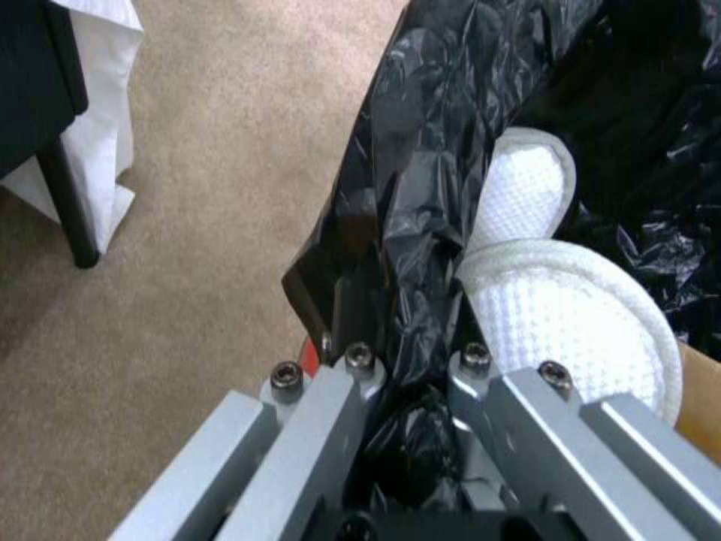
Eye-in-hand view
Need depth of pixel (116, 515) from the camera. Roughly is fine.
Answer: It's about 39 cm away.
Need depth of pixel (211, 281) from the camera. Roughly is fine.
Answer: It's about 53 cm away.
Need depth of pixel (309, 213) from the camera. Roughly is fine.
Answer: It's about 63 cm away.
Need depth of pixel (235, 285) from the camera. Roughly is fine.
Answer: It's about 54 cm away.
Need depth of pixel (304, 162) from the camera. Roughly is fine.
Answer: It's about 67 cm away.
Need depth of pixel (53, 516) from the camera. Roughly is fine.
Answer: It's about 37 cm away.
